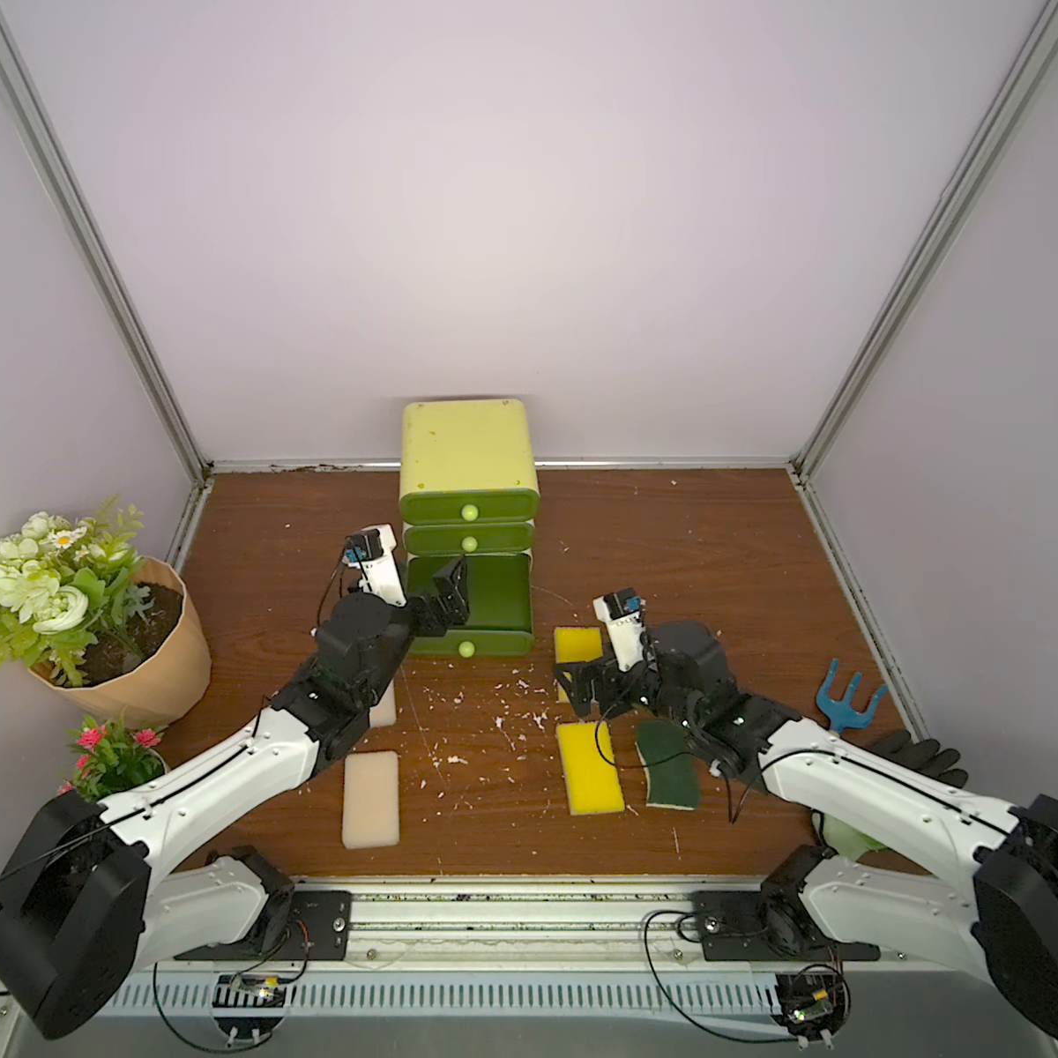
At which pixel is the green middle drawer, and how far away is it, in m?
(427, 538), 0.970 m
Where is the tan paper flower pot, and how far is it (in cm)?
(151, 663), 78.0 cm
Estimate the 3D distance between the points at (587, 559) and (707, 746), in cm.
51.1
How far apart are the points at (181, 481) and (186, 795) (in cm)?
88.5
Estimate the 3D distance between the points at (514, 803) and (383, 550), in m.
0.397
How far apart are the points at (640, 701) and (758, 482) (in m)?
0.661
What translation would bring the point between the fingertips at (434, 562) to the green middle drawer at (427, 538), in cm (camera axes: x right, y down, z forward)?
-1.9, -2.6, 16.6
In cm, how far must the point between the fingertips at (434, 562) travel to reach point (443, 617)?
9.8
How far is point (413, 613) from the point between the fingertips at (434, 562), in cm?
10.4
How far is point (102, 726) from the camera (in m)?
0.724
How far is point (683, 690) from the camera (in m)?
0.653
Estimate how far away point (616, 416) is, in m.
1.350
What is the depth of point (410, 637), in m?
0.707
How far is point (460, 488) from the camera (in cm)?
89.4
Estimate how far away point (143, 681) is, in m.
0.775
